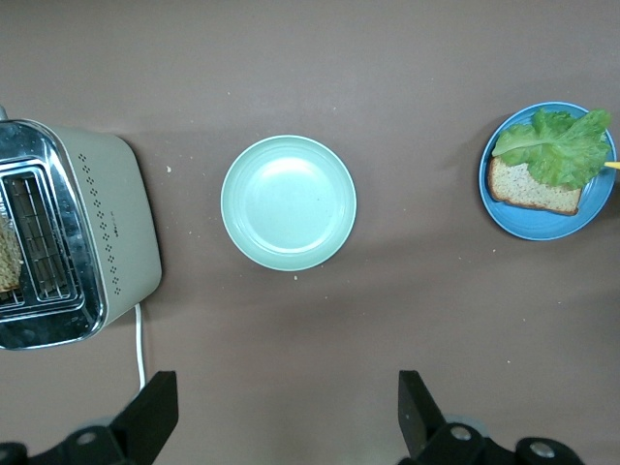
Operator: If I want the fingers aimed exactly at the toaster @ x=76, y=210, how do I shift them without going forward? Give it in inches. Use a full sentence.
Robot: The alignment correction needed for the toaster @ x=76, y=210 in the gripper's frame is 9.5 in to the left and 2.7 in up.
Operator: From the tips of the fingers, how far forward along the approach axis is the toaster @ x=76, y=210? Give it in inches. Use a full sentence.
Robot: For the fingertips to be even with the toaster @ x=76, y=210, the arm must advance 9.3 in.
